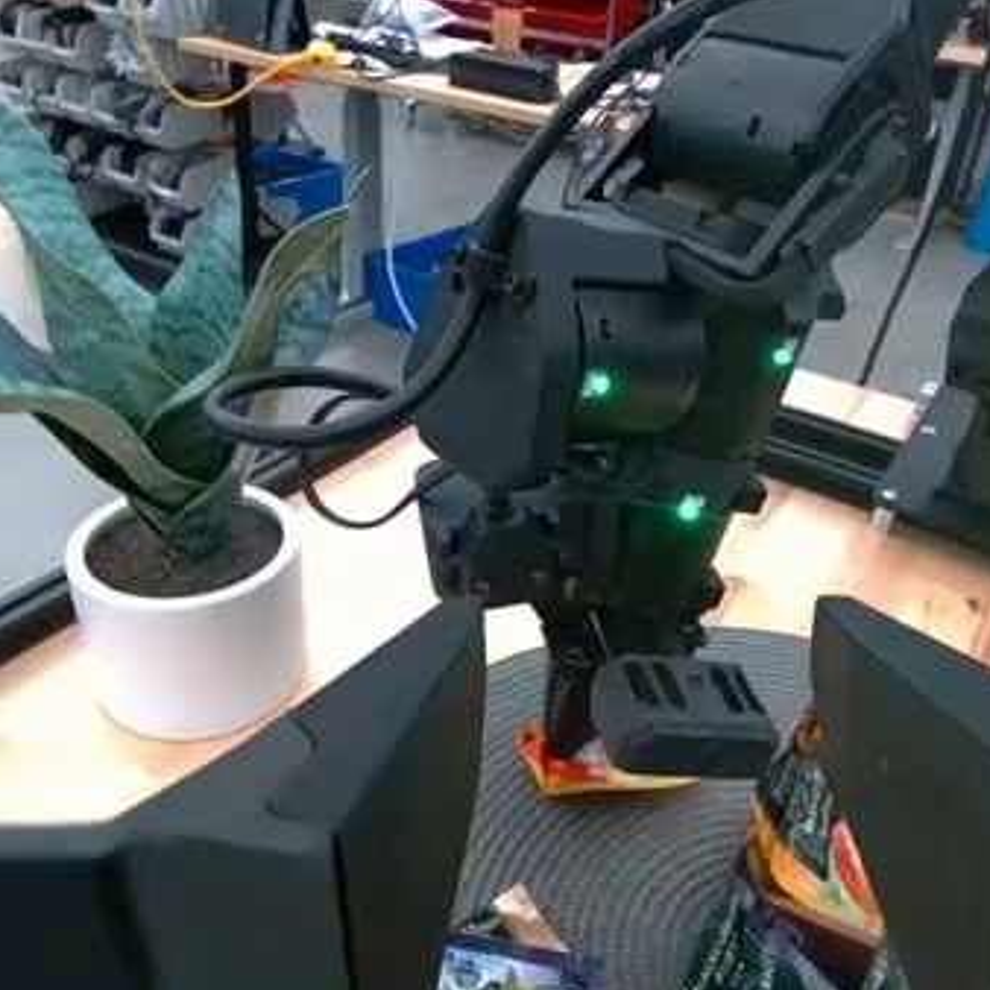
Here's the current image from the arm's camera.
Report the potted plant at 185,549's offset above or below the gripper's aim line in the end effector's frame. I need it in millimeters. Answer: Down: 107 mm.
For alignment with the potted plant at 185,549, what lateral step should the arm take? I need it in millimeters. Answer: Left: 170 mm.
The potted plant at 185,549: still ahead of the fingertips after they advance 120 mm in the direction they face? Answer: Yes.
